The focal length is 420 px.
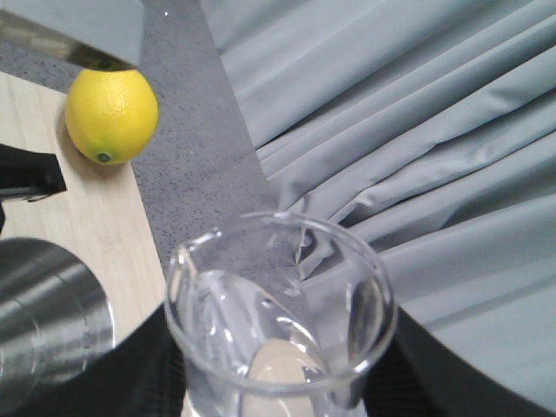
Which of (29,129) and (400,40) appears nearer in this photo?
(29,129)

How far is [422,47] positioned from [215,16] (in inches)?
14.75

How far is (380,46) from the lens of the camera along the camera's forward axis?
24.99 inches

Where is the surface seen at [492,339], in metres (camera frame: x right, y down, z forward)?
(0.279, 0.185, 0.567)

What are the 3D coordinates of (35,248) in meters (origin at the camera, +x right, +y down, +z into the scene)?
(-0.069, 0.014, 0.120)

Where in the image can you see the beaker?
(280,317)

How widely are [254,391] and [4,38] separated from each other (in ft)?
0.354

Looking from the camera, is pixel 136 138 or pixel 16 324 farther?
pixel 136 138

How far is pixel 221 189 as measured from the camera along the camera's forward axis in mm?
545

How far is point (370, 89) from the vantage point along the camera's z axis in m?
0.660

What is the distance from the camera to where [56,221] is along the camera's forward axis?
0.284 meters

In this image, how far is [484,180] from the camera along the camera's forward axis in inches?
21.25

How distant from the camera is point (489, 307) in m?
0.580

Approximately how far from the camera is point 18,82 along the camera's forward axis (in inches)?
11.87

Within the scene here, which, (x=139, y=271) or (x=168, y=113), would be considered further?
(x=168, y=113)

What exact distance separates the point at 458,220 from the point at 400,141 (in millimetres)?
131

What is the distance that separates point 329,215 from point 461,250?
7.23 inches

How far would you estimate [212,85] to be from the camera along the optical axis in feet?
2.204

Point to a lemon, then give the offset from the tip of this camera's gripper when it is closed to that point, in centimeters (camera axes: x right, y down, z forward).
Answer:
(111, 115), offset (-11.7, -8.9, 17.7)
